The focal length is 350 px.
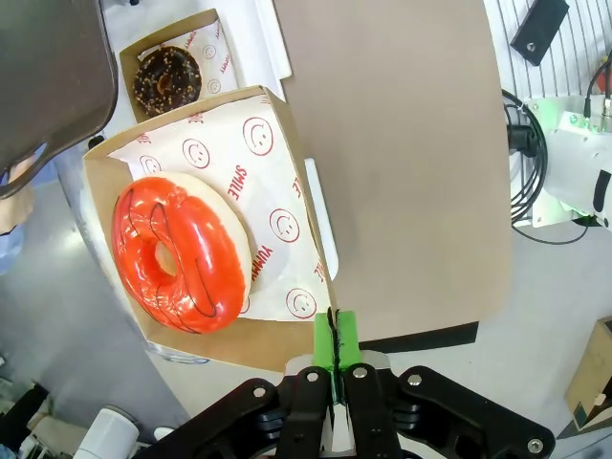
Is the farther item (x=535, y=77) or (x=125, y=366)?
(x=125, y=366)

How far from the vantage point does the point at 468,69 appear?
0.371 m

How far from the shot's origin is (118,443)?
80.58 inches

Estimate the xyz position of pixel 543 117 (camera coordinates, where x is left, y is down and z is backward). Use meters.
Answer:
(-0.440, -0.215, -0.489)

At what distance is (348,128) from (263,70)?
0.125 metres

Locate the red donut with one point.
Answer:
(180, 253)

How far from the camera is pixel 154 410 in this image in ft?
6.113

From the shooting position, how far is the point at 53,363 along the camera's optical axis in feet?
5.710

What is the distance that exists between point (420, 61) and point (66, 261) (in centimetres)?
174.5

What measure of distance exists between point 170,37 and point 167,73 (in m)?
0.046

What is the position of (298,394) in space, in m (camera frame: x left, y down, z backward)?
(0.000, 0.047, -0.096)

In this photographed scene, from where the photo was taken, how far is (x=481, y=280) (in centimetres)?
49.1

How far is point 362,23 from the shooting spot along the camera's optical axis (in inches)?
14.09

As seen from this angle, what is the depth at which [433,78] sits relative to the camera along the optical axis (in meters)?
0.382

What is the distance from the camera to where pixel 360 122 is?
0.406 metres

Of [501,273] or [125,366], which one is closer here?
[501,273]

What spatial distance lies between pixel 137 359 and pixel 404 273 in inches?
68.14

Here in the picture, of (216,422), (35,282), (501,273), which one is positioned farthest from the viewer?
(35,282)
